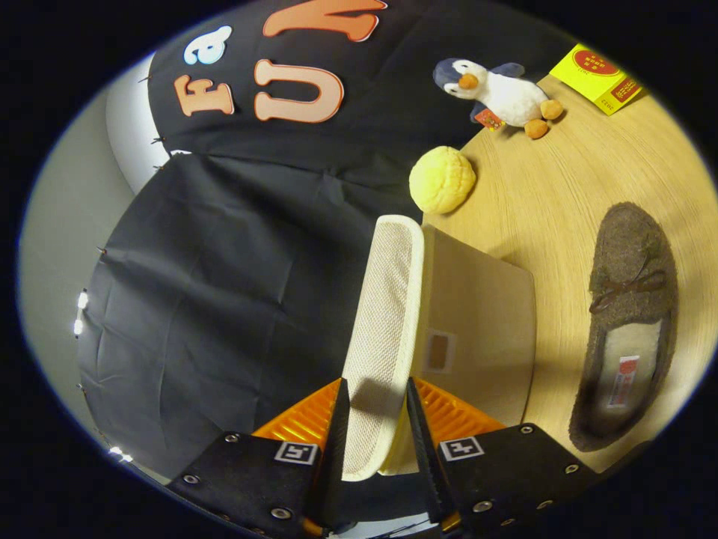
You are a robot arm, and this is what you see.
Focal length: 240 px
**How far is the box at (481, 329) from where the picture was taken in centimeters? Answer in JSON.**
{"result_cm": 18.5}

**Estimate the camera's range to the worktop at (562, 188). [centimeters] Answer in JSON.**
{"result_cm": 23.0}

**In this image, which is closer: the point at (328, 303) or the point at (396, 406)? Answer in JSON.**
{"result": "point at (396, 406)"}

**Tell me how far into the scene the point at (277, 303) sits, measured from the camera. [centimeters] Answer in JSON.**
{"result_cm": 83.2}

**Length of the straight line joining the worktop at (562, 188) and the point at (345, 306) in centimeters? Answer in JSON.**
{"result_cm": 78.1}

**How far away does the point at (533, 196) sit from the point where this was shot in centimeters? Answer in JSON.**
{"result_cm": 28.7}

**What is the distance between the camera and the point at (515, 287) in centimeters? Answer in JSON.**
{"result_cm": 22.7}

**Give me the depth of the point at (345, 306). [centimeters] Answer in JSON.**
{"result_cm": 88.2}

